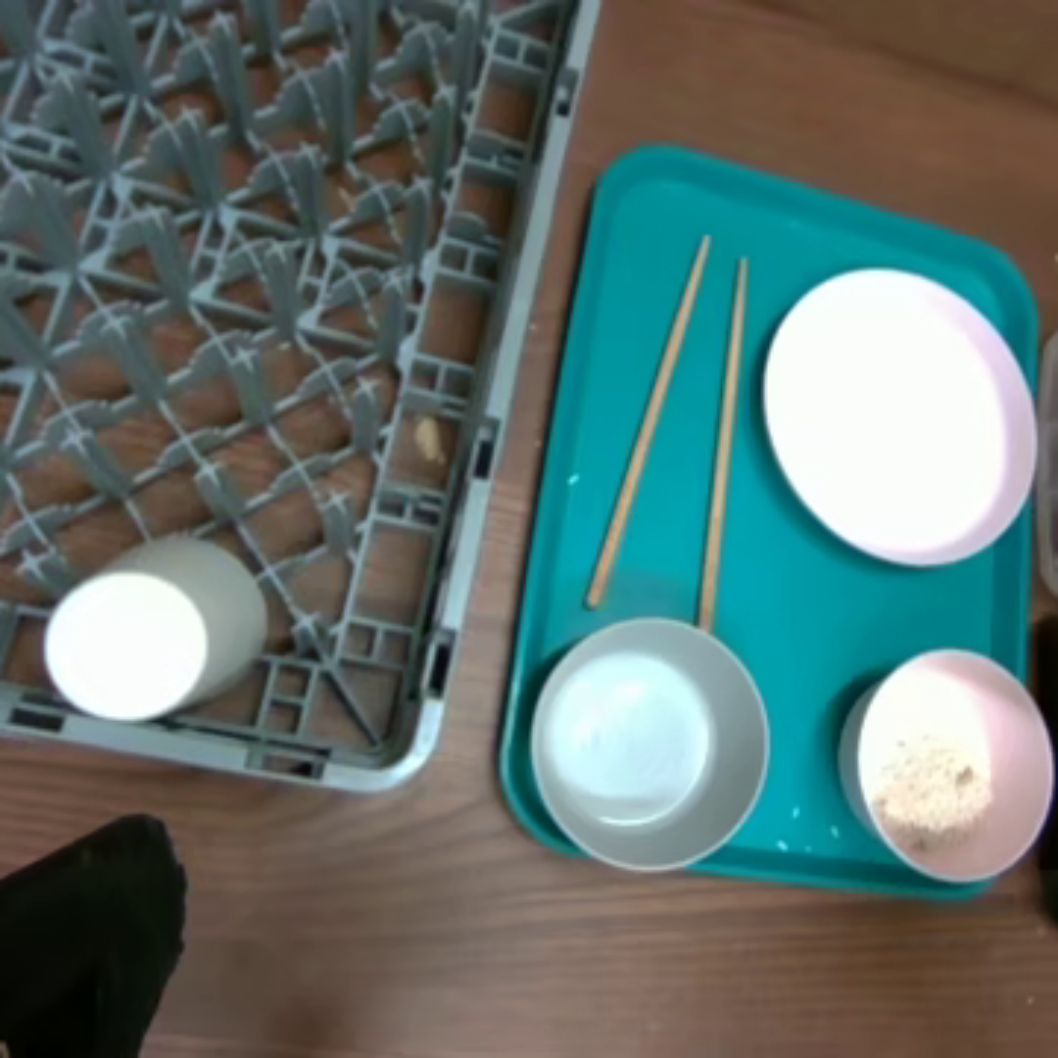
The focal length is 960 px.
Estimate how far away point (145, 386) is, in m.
0.45
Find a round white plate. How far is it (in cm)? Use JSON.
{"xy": [894, 392], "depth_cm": 59.7}
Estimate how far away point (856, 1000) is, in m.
0.52
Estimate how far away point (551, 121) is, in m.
0.46
